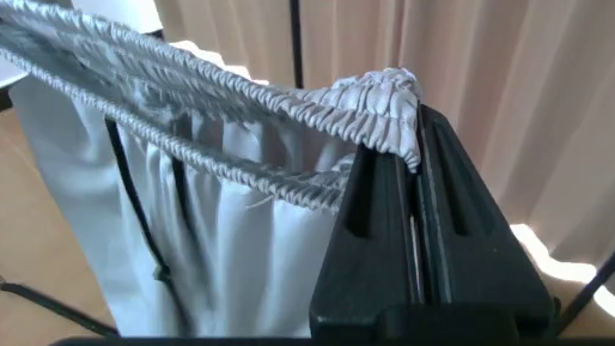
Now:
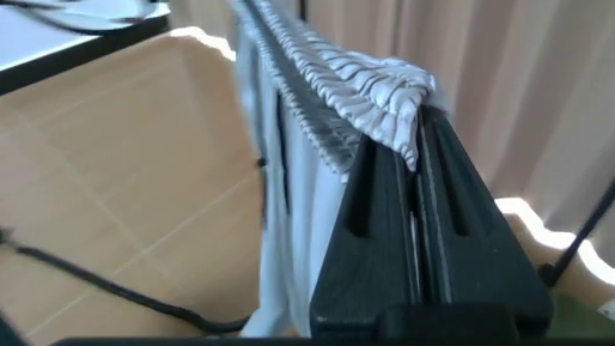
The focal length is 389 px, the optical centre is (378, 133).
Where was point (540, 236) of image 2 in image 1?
[545, 266]
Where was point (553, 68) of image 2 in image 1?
[560, 97]
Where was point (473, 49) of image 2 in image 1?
[475, 74]
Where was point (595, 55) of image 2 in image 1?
[605, 85]
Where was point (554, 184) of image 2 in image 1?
[561, 213]
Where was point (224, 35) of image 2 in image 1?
[217, 49]
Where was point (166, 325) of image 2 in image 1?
out of view
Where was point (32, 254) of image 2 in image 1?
[18, 292]
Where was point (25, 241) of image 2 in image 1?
[10, 275]
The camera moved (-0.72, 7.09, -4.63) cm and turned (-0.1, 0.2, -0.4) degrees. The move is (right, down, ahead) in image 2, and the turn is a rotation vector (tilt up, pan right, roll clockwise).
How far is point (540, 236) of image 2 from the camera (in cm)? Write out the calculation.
Match in image 1: (545, 266)
Lens distortion: small
Without the rotation = (545, 266) rotated by (0.1, -0.2, 0.4) degrees = (542, 266)
Parallax in y = 266 - 236 = 30 px
Pixels from centre = 266 - 133 = 133 px
Depth = (focal length * move down - pixels from centre * move ahead) / parallax = (389 * 7.09 - 133 * (-4.63)) / 30 = (2758.01 - (-615.79)) / 30 = 3373.8 / 30 = 112.5 cm
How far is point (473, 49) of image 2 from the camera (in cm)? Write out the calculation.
Match in image 1: (475, 74)
Lens distortion: small
Without the rotation = (475, 74) rotated by (0.1, -0.2, 0.4) degrees = (474, 74)
Parallax in y = 74 - 49 = 25 px
Pixels from centre = 74 - 133 = -59 px
Depth = (focal length * move down - pixels from centre * move ahead) / parallax = (389 * 7.09 - (-59) * (-4.63)) / 25 = (2758.01 - 273.17) / 25 = 2484.84 / 25 = 99.4 cm
